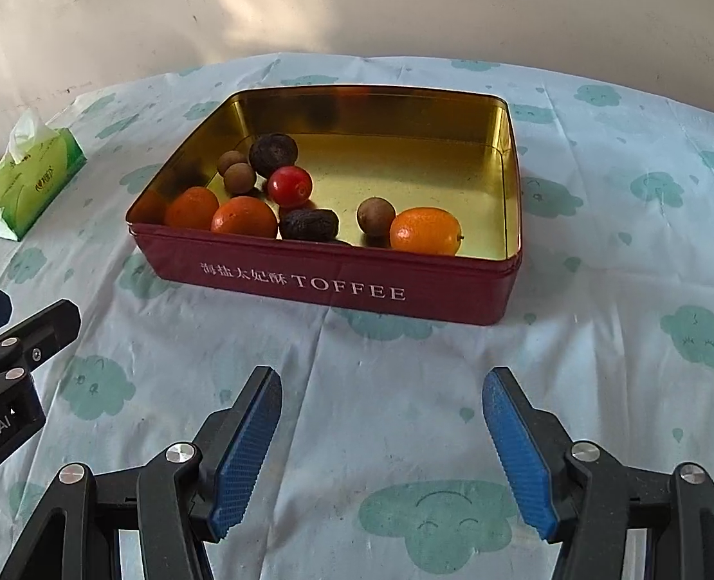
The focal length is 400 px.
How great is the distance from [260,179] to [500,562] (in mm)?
300

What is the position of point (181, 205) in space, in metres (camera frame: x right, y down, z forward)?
(-0.118, -0.055, 0.241)

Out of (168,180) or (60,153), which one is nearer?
(168,180)

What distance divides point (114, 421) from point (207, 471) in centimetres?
16.5

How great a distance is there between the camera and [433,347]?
20.3 centimetres

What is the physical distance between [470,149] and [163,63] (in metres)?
0.706

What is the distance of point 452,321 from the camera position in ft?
0.686

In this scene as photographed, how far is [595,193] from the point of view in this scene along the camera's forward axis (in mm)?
260

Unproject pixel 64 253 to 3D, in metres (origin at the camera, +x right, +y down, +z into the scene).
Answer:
(-0.264, -0.029, 0.284)

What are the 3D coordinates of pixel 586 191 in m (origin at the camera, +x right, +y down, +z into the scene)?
(0.175, -0.074, 0.261)

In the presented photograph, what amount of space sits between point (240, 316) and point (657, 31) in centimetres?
64.9

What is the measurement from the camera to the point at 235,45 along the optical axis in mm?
596

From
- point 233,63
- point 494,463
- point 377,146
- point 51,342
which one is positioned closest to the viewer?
point 51,342

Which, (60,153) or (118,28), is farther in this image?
(118,28)

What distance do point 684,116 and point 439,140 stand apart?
1.145ft

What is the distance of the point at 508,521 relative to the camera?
14.5cm

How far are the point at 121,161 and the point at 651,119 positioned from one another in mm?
600

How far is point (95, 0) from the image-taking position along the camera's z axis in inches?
21.24

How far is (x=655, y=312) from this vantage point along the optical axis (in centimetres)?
19.2

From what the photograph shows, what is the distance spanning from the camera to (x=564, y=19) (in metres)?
0.410

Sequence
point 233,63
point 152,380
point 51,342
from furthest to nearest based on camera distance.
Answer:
point 233,63, point 152,380, point 51,342

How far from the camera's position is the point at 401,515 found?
0.505 ft

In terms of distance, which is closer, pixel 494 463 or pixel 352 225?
pixel 494 463
